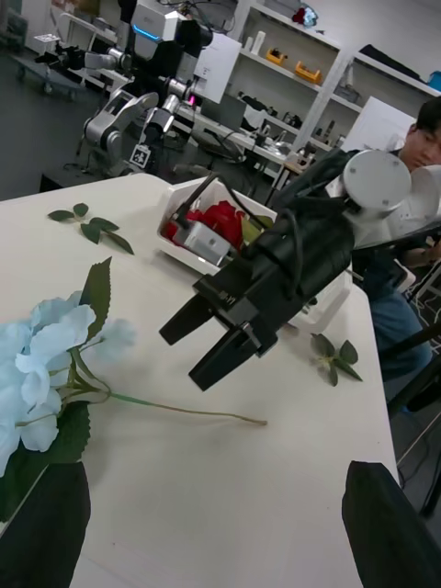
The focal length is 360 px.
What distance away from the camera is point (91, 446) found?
0.330 metres

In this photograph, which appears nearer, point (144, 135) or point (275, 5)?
point (144, 135)

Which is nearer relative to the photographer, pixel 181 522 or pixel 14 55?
pixel 181 522

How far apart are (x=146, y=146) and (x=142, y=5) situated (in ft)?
2.290

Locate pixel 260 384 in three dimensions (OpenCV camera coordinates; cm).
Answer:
(5.8, 12.5, 49.9)

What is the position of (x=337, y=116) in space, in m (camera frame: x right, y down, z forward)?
(1.688, -2.528, 5.069)

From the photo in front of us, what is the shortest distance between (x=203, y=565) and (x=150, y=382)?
0.189 meters

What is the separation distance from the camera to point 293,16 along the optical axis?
4.629 metres

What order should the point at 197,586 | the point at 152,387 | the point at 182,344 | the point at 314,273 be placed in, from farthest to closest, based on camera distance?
1. the point at 182,344
2. the point at 152,387
3. the point at 314,273
4. the point at 197,586

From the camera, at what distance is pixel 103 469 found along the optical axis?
31.8 centimetres

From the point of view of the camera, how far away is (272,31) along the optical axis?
487.0 cm

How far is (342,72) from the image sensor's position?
4805 millimetres

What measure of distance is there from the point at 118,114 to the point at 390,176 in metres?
1.941

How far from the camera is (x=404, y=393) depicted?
1130 mm

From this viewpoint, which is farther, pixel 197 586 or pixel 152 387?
pixel 152 387

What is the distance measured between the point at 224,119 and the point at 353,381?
273.6cm

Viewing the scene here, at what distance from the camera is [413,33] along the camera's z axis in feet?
14.680

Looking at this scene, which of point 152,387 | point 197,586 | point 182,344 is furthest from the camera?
point 182,344

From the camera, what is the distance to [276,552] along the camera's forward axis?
1.049ft

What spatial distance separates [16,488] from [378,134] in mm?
3190

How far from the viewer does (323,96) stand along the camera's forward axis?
496.0 cm

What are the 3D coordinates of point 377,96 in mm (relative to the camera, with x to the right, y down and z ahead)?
(2177, -2727, 4896)

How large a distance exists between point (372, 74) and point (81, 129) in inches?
152.48
